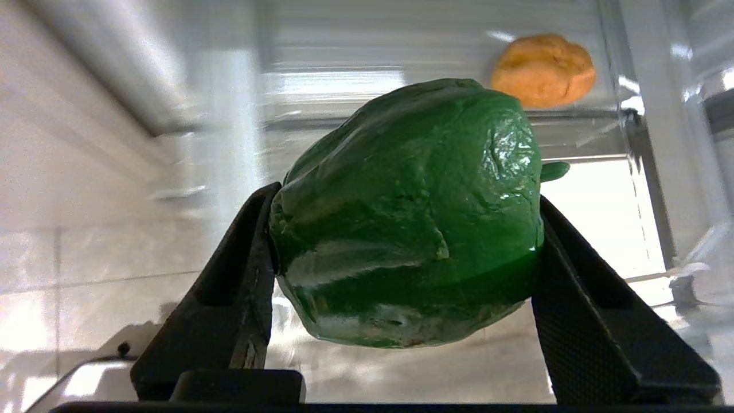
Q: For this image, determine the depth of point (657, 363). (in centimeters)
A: Roughly 6.4 centimeters from the viewpoint.
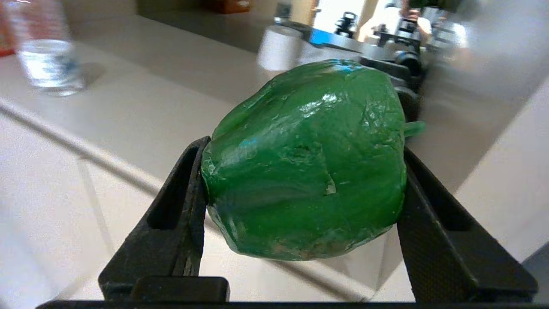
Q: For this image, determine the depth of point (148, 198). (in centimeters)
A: Roughly 39.5 centimeters from the viewpoint.
